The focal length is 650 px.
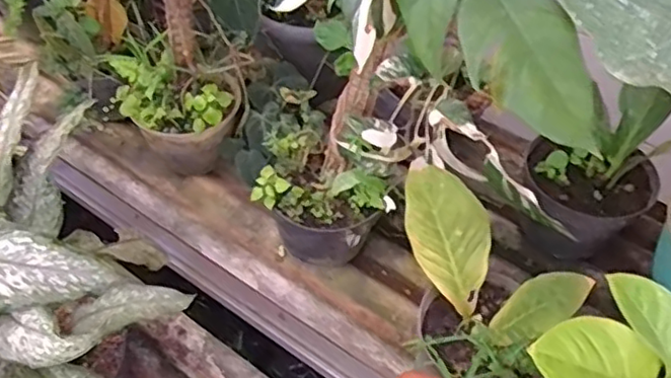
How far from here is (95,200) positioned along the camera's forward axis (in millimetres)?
1564

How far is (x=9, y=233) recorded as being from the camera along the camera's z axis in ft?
2.11

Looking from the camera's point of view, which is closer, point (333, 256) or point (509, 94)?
point (509, 94)

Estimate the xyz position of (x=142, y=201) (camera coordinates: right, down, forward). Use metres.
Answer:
(-0.310, 0.020, 1.009)

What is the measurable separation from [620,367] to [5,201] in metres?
0.70

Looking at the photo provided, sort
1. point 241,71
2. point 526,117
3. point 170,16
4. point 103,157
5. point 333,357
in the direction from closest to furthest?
point 526,117 < point 170,16 < point 241,71 < point 103,157 < point 333,357

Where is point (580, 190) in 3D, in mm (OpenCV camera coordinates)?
(338, 4, 933)

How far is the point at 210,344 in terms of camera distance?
1172 millimetres

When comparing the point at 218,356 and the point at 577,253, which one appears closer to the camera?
the point at 577,253

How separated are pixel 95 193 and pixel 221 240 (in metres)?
0.72

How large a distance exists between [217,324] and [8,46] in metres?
0.76

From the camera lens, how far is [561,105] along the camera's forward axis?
1.875 ft

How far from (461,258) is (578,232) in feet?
0.76

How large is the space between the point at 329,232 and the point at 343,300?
0.508 feet

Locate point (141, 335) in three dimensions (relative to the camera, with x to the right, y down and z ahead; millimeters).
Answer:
(-373, 282, 1196)

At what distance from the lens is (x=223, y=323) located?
1.49m

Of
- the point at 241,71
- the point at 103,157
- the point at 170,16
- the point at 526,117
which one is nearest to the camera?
the point at 526,117

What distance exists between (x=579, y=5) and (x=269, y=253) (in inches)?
21.69

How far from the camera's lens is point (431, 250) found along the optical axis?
30.74 inches

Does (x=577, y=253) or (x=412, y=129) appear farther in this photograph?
(x=577, y=253)

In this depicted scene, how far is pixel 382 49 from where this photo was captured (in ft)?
2.52

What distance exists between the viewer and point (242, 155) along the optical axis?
99.8 centimetres

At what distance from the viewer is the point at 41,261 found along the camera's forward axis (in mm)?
639
